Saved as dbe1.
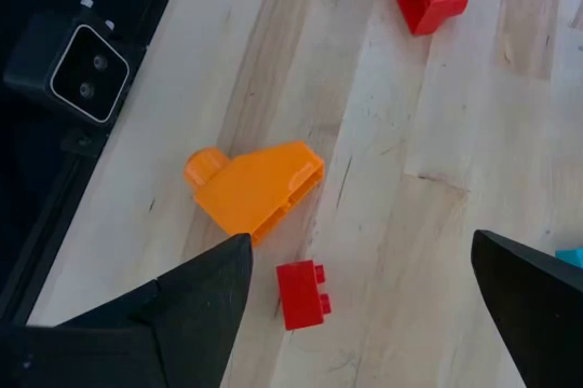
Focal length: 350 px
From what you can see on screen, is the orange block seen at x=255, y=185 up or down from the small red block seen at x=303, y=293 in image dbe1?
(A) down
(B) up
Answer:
(B)
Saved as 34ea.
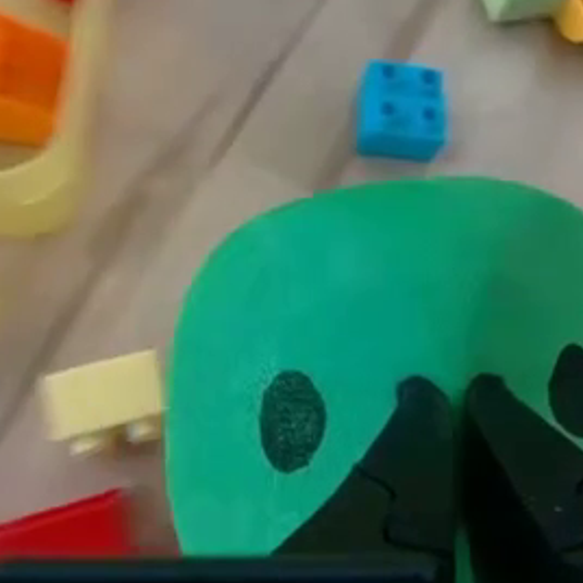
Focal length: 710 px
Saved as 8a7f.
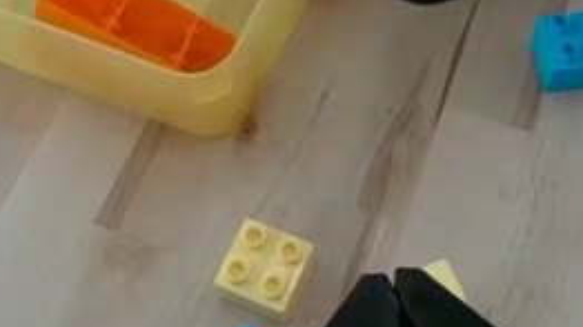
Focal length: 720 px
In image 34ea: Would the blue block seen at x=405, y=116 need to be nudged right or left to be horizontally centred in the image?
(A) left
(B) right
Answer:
(A)
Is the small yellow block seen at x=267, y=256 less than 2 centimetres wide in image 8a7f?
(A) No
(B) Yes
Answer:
(A)
